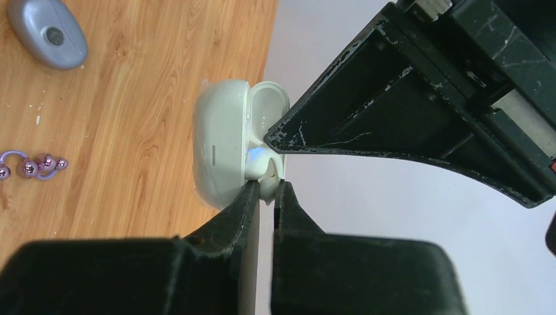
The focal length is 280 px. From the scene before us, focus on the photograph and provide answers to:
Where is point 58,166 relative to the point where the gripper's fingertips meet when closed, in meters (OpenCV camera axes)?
(-0.206, -0.008, 0.124)

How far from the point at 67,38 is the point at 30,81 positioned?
51mm

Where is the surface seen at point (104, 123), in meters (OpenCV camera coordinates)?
(-0.199, -0.038, 0.325)

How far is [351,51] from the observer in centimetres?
11.8

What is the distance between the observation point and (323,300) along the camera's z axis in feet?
0.10

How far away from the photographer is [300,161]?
2.275 feet

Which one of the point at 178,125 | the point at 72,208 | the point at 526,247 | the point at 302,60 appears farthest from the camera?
the point at 302,60

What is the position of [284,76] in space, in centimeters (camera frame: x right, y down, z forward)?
(2.4, -21.1, 74.9)

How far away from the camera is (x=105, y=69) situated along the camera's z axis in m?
0.32

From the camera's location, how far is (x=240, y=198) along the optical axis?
11.5 centimetres

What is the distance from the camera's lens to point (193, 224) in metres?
0.53

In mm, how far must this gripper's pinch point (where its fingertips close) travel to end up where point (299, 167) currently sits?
547

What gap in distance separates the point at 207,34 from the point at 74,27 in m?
0.27

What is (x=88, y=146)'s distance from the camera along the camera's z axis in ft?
1.02

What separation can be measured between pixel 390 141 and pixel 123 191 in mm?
346

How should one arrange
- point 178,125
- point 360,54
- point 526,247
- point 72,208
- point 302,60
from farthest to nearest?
1. point 302,60
2. point 526,247
3. point 178,125
4. point 72,208
5. point 360,54

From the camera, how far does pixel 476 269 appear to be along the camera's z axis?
55.3 centimetres

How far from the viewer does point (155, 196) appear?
420 millimetres

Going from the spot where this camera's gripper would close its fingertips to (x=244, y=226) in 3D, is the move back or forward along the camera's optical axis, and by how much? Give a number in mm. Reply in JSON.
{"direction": "back", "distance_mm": 62}

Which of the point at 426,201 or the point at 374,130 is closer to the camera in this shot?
the point at 374,130

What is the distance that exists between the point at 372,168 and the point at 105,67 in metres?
0.54

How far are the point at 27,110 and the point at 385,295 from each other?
325mm

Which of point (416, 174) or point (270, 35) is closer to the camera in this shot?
point (416, 174)

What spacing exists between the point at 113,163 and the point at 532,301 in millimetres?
748

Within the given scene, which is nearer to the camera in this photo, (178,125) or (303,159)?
(178,125)

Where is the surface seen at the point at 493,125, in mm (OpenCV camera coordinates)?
(79, -11, 100)

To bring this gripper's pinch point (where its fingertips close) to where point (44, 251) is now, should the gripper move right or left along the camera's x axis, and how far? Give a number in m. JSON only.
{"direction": "left", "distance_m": 0.022}
